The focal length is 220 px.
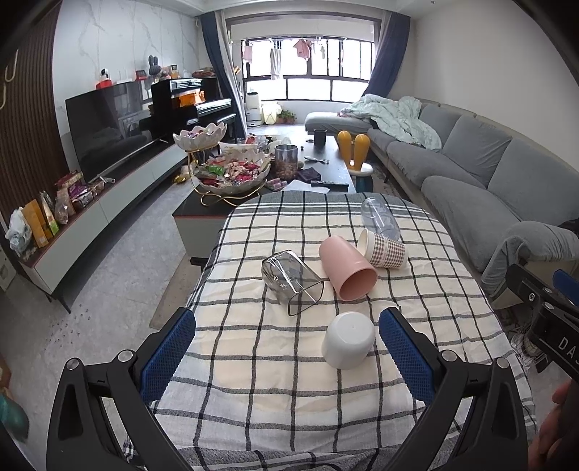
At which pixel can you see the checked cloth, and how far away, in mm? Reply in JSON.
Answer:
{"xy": [253, 348], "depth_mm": 295}

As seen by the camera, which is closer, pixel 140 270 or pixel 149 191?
pixel 140 270

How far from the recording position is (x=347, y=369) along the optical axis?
26.6cm

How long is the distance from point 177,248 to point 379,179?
1.787 meters

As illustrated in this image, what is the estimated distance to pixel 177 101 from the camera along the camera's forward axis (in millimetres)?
1831

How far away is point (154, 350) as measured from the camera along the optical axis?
0.067m

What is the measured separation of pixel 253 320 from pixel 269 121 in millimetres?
4784

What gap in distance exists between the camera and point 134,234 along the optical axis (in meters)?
1.349

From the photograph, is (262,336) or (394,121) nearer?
(262,336)

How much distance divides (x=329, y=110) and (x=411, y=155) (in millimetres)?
3558

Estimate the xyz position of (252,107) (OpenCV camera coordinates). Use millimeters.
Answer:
(-736, -2955, 4026)

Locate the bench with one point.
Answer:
(203, 451)

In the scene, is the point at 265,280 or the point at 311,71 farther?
the point at 311,71

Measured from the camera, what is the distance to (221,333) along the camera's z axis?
1.030ft

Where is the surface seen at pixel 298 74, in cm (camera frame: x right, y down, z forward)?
(22.3, -350.2, 353.3)

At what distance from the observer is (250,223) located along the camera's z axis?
20.87 inches

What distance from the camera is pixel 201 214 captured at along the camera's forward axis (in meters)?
0.740

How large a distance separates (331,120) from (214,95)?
75.25 inches

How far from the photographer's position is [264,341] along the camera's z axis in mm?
304
